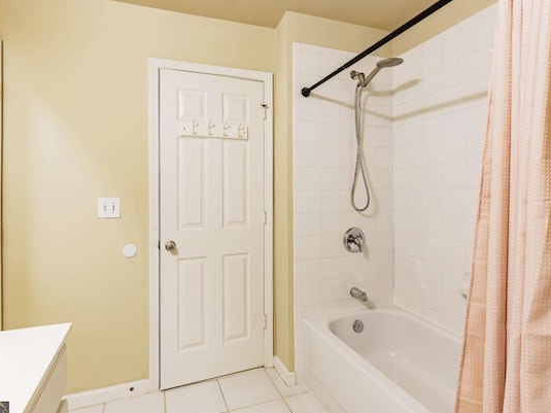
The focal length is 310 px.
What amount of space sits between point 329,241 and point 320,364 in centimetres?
73

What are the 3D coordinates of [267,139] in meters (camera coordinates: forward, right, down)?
(2.10, -0.06, -0.46)

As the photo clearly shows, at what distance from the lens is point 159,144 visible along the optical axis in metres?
1.88

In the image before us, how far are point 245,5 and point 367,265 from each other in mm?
1852

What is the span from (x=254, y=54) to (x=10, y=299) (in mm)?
2059

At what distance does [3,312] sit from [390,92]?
8.97 feet

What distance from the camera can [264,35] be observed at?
83.4 inches

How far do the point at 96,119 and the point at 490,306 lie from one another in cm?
201

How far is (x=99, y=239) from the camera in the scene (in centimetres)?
180

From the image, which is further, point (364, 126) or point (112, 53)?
point (364, 126)

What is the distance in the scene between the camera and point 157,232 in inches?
74.4

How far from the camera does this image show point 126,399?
1837mm

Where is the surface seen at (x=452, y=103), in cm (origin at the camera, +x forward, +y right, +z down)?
(177, 102, -59)

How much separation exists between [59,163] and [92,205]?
0.95 feet

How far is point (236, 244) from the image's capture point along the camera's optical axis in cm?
207

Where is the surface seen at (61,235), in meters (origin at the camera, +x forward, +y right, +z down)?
(1.73, -1.21, 0.16)

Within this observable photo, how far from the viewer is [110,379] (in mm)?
1836

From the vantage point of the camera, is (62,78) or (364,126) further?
(364,126)

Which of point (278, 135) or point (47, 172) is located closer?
point (47, 172)

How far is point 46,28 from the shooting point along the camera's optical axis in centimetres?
169

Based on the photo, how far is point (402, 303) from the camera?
217 cm
